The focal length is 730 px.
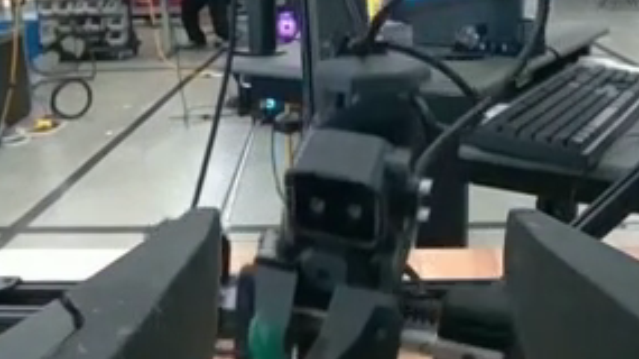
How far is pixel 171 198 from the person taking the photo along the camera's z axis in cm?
309.7

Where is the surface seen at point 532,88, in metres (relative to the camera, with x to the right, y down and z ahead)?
(0.309, -0.134, 1.056)

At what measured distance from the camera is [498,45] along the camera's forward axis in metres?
1.10

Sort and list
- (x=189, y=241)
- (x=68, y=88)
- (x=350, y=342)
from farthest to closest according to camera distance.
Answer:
(x=68, y=88), (x=350, y=342), (x=189, y=241)

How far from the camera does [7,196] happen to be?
3.20 metres

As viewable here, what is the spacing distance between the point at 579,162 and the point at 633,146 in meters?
0.10

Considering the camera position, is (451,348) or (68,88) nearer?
(451,348)

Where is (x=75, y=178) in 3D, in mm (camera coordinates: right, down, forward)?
(-1146, -9, 3380)

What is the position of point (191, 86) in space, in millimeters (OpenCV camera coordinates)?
(-863, -631, 4836)

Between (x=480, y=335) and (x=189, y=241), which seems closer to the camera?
(x=189, y=241)

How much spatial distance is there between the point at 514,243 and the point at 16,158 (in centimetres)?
391.8

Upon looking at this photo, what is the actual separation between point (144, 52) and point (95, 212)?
9.976ft

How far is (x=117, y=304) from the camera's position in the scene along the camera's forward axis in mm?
74

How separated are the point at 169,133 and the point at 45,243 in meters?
1.33

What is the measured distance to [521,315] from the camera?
0.337 ft

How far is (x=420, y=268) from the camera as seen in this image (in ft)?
2.48

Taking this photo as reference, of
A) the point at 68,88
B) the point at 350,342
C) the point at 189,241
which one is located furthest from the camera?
the point at 68,88

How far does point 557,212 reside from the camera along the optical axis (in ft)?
2.97

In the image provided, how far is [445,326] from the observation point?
34.8cm

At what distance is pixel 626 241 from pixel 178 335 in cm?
82.1

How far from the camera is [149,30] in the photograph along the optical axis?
582.8 cm
